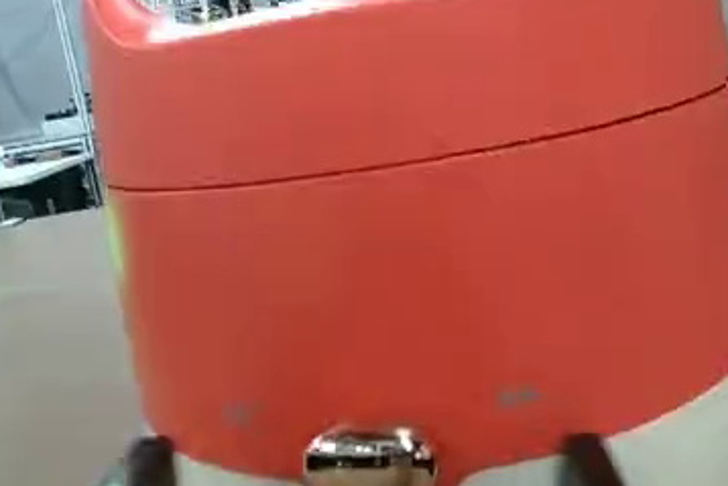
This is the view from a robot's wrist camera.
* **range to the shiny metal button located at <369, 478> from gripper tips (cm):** 0.6
